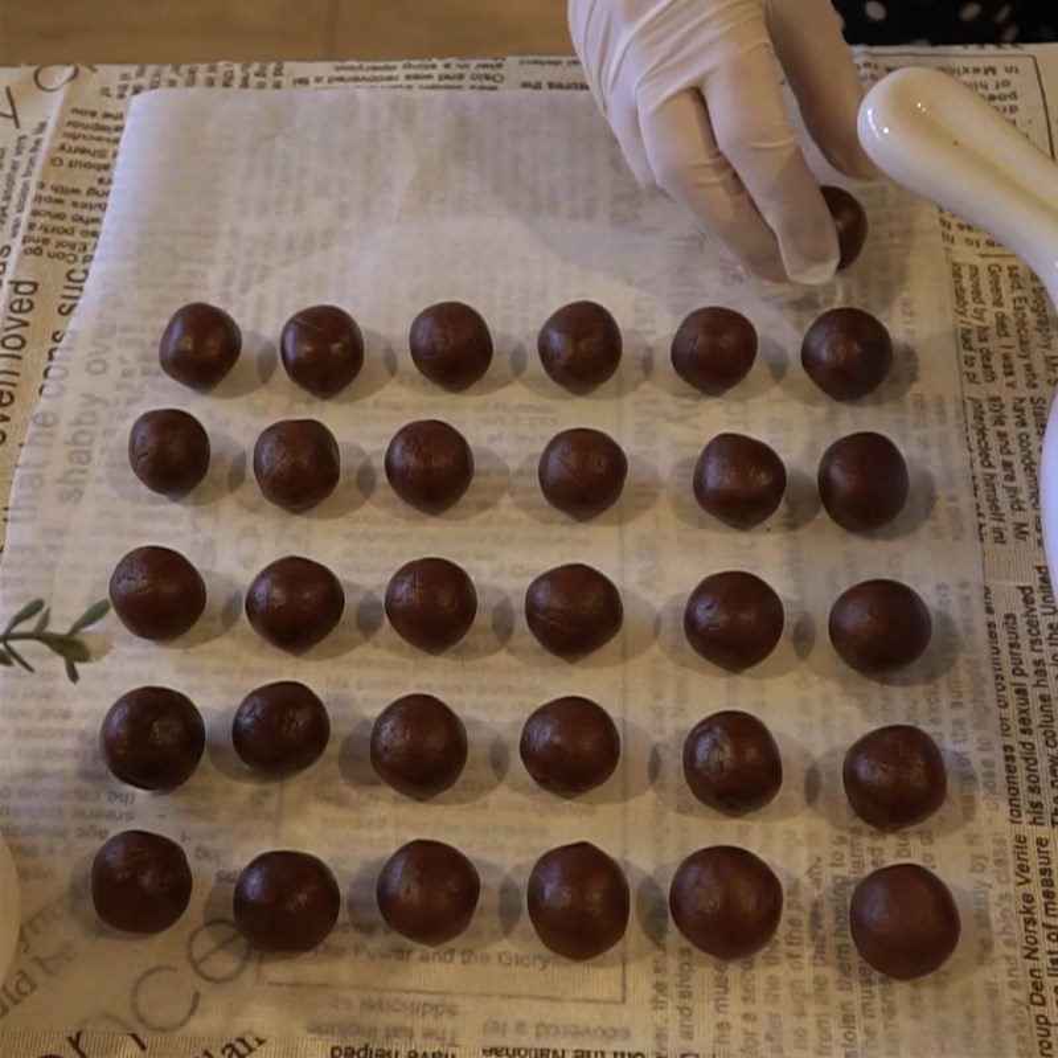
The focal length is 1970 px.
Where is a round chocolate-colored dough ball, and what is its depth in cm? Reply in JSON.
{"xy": [578, 901], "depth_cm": 45.9}
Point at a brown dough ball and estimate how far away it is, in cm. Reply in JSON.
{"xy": [903, 921], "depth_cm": 45.3}
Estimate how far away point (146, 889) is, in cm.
46.2
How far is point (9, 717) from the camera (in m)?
0.496
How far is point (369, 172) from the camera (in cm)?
58.0
